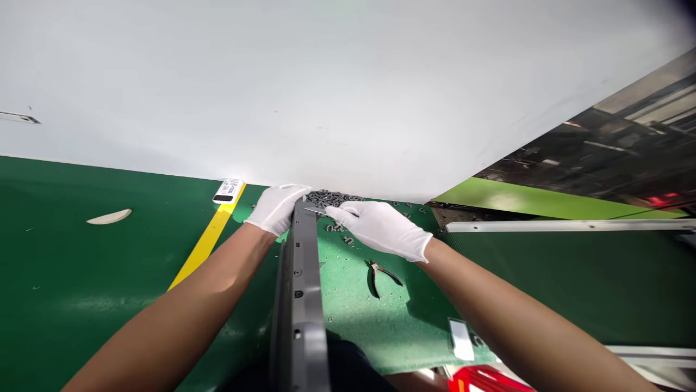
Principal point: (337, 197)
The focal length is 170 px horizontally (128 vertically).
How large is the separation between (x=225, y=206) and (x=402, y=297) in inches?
30.02

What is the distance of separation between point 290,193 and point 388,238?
0.558ft

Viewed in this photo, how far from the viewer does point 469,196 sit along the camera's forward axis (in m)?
1.470

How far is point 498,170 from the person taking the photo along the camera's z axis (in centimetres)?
153.2

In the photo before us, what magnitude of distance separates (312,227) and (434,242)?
16.4 cm

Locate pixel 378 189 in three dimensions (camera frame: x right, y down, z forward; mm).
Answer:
(196, -50, 836)

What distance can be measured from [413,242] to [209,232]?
2.123 feet

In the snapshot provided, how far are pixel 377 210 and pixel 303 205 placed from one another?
0.121 metres

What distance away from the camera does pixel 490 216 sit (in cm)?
248.6

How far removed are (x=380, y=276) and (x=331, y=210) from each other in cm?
51.5

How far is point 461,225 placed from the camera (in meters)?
0.704

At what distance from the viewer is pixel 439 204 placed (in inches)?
70.24

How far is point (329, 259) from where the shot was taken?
1.994ft

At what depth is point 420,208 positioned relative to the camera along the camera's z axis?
90.7cm

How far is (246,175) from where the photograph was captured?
68.4 centimetres

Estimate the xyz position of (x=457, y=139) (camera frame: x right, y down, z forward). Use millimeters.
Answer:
(396, -255, 571)

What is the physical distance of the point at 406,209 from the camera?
2.914 ft

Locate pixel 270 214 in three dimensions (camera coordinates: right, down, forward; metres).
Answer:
(-0.100, 0.035, 0.258)
